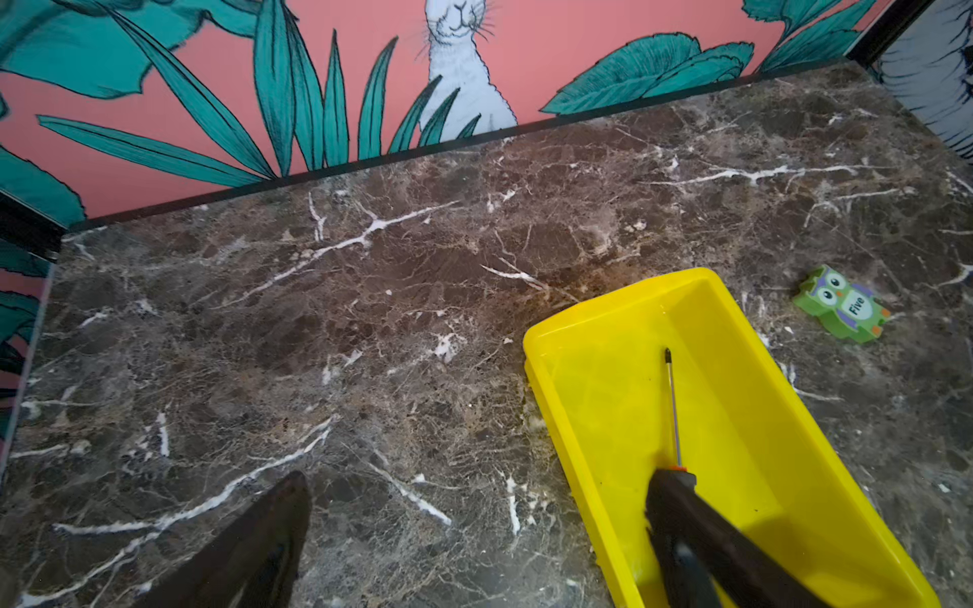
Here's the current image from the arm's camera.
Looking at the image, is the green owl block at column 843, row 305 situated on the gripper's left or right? Right.
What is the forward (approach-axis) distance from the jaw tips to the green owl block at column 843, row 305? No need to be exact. Roughly 23 cm.
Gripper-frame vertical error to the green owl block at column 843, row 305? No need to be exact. Down 7 cm.
